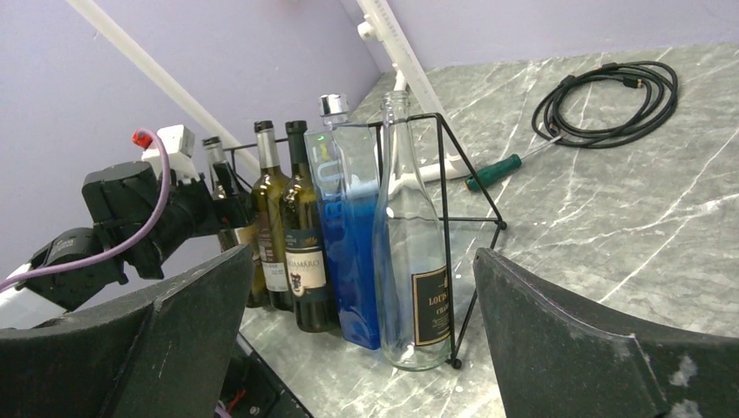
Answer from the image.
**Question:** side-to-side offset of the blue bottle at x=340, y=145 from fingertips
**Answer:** 3.7 cm left, roughly.

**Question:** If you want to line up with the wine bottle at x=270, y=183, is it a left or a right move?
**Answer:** Left!

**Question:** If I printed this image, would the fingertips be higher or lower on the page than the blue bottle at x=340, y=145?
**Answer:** In the image, the fingertips appear lower than the blue bottle at x=340, y=145.

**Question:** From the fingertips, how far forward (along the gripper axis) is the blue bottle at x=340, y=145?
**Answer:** Looks like 25.7 cm.

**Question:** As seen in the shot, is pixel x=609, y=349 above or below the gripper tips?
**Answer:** Pixel x=609, y=349 appears below the gripper tips in the shot.

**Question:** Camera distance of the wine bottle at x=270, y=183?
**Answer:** 54.7 cm or so.

